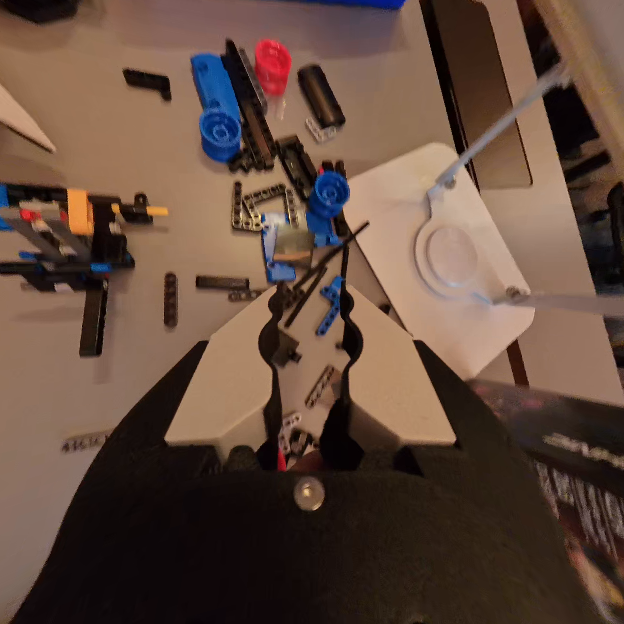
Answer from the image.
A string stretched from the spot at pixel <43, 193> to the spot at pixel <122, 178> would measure 67 mm.
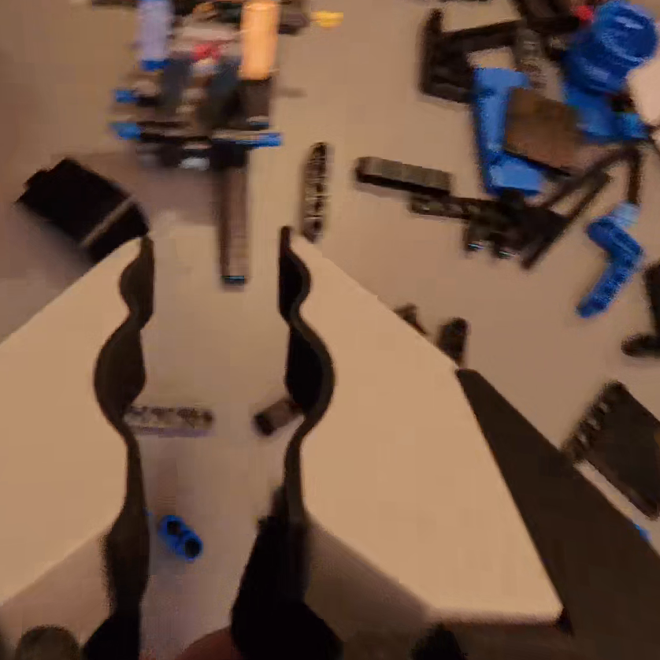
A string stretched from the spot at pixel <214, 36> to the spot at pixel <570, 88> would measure 176 mm.
